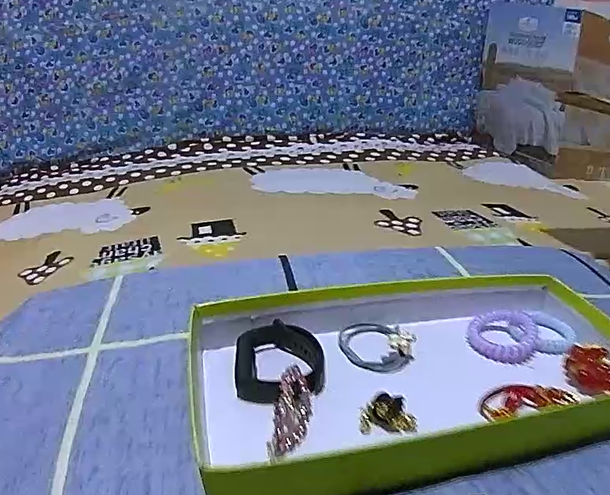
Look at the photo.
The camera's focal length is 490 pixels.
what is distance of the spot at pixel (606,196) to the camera 110.5 cm.
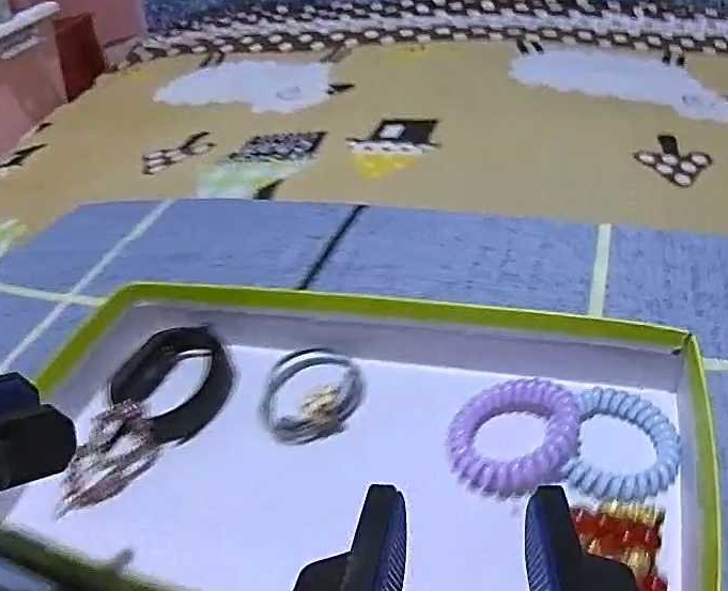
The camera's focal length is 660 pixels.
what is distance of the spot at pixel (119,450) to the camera 26.0 cm.
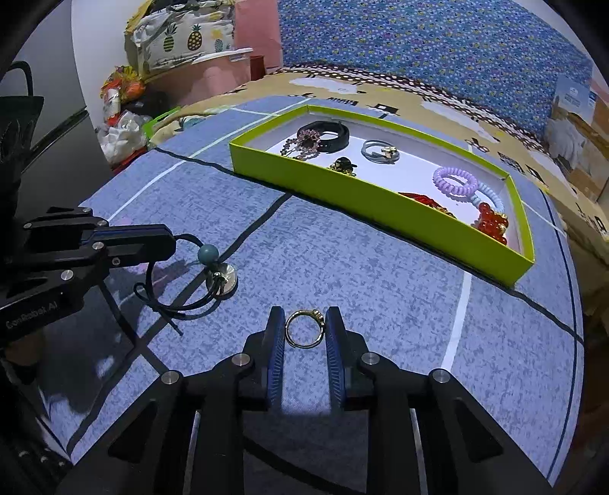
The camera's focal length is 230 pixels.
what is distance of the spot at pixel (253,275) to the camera 14.3 cm.
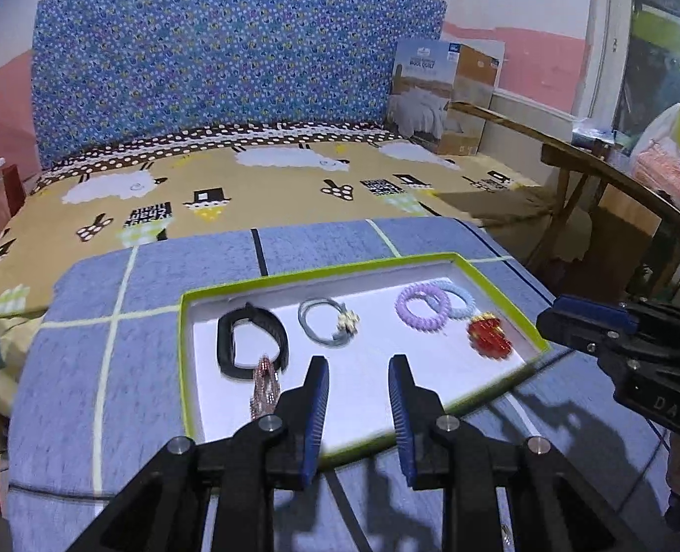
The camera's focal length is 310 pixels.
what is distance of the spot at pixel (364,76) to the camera 123.1 cm.
